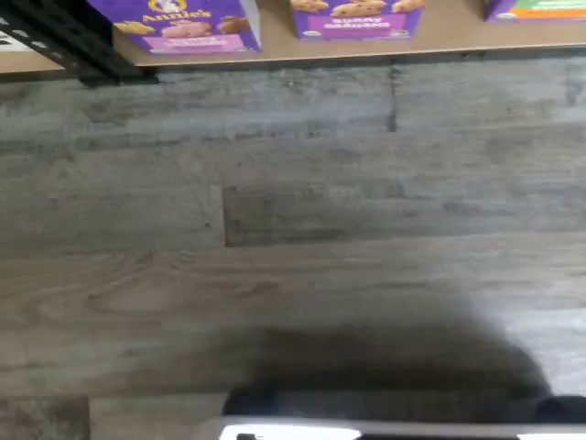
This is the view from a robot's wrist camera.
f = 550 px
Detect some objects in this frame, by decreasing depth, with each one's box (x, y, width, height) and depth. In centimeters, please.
1. wooden shelf board: [0, 51, 63, 23]; 70.6 cm
2. wooden shelf board: [115, 0, 471, 66]; 67.1 cm
3. purple snack box: [291, 0, 133, 40]; 60.2 cm
4. black metal shelf post: [0, 0, 157, 86]; 57.1 cm
5. purple snack box: [89, 0, 171, 54]; 57.0 cm

